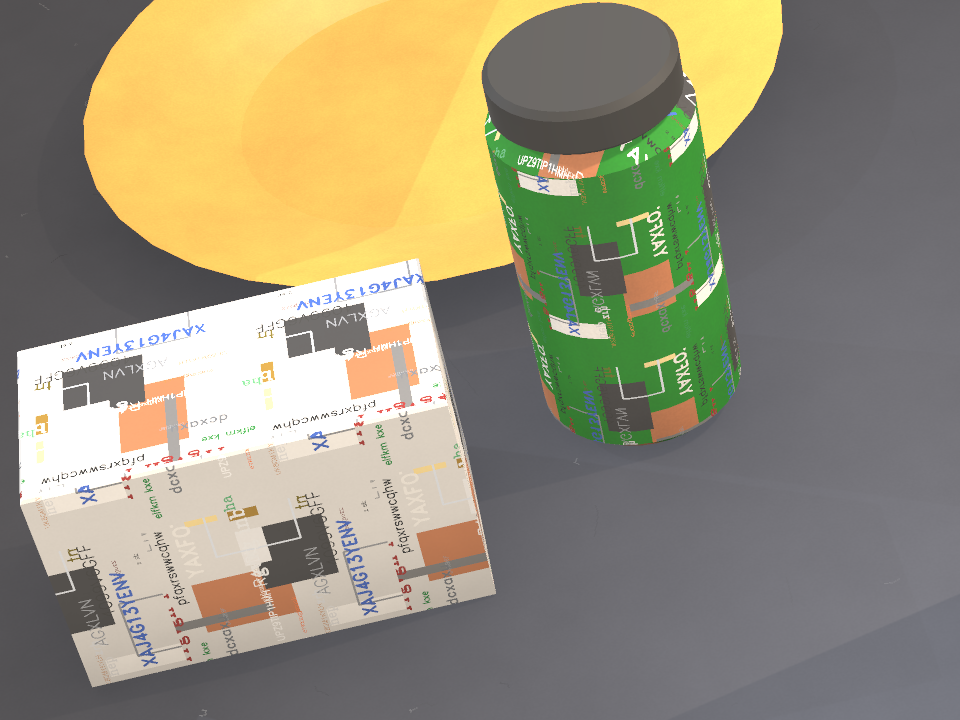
Q: How far back from the lens is the jar at (611, 222) in centimeters? Leave out the unit.
A: 81.9
Q: Does the plate at (348, 126) appear deeper in the image than the box at (249, 474)? (Y/N)
A: Y
Q: I'd like the distance from the camera to the spot at pixel (502, 301). (in centimeters) Leave out the unit.
A: 94.7
Q: Tell me how far it is between the spot at pixel (161, 179) and the jar at (611, 222). (in centimeters) Leave out the unit.
A: 24.2
Q: Which is closest to the camera between the spot at pixel (927, 600) and the spot at pixel (161, 179)?
A: spot at pixel (927, 600)
